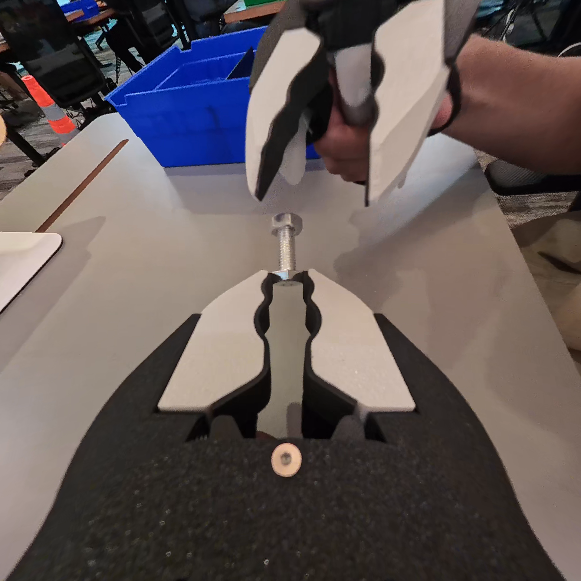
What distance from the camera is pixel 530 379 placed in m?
0.16

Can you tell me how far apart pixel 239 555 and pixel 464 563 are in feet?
0.11

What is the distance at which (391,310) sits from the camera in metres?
0.20

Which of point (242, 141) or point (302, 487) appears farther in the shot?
point (242, 141)

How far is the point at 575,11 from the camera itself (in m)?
1.75

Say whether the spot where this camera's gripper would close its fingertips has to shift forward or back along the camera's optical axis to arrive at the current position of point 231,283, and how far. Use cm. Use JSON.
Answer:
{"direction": "forward", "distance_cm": 10.2}

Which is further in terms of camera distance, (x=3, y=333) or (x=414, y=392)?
(x=3, y=333)

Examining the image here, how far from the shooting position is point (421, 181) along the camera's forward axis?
0.924 feet

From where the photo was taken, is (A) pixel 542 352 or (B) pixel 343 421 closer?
(B) pixel 343 421

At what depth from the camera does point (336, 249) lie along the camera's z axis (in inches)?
9.74

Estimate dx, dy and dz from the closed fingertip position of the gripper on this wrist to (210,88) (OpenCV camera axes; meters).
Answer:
(-0.091, -0.223, 0.137)

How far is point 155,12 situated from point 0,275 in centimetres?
365.4

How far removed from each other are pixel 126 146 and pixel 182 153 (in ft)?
0.68

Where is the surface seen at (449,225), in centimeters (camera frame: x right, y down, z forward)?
(15.7, -6.4, 24.0)

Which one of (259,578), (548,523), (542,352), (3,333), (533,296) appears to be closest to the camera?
(259,578)

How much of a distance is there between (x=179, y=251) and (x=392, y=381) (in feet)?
0.91

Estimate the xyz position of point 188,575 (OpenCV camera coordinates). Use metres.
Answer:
(-0.015, 0.043, 0.036)

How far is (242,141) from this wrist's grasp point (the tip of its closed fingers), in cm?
28.3

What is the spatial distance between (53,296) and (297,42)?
1.126 ft

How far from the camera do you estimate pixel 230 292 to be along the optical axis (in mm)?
106

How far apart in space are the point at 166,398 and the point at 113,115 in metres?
0.80

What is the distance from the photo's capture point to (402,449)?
5.4cm

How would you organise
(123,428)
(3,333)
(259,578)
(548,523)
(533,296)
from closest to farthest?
(259,578), (123,428), (548,523), (533,296), (3,333)

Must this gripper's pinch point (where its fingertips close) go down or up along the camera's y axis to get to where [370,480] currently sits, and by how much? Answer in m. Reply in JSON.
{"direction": "down", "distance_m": 0.046}

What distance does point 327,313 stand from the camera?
0.310 feet

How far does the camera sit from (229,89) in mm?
278

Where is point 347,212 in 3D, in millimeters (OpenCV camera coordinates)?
(64, -88, 274)
